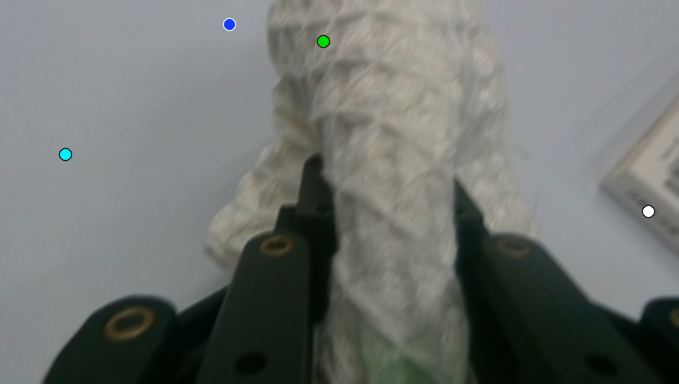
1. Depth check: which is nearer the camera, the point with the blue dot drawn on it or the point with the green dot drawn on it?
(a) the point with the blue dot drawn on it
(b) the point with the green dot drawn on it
(b)
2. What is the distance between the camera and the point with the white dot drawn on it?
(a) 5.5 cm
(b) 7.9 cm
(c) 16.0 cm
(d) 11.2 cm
(c)
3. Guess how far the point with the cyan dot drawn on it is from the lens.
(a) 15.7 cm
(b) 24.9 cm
(a)
